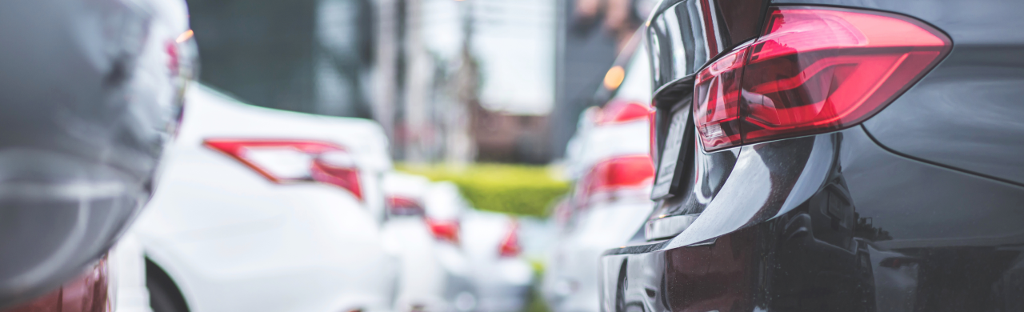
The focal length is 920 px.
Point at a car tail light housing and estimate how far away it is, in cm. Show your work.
Pixel: (295, 162)
Edges: (203, 143), (358, 174)
Size in pixels = √((358 - 203)² + (174 - 143)²) = 158 px
True size ≈ 48.0 cm
Distance = focal length × true size / size in pixels = 920 × 48.0 / 158 = 279.5 cm
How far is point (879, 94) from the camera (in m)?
2.082
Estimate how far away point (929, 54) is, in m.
2.082
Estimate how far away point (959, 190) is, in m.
2.063
